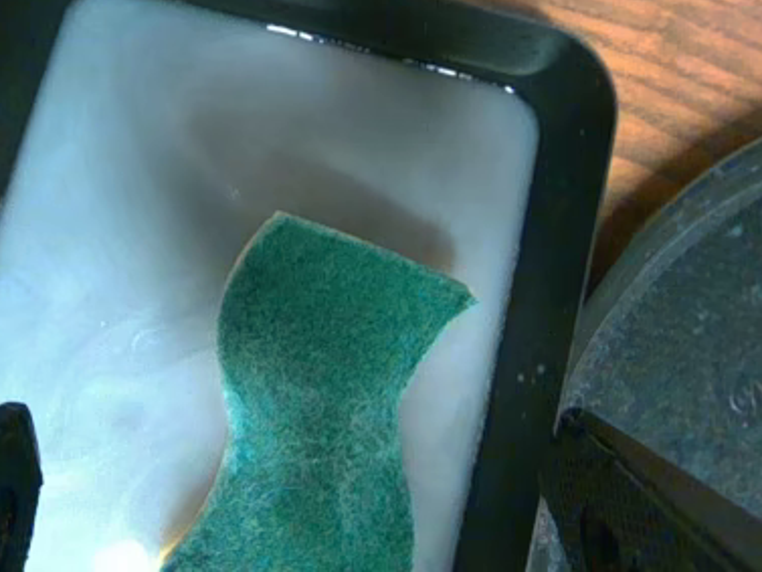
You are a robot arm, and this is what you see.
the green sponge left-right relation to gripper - Right.
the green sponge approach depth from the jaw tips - 3.4 inches.
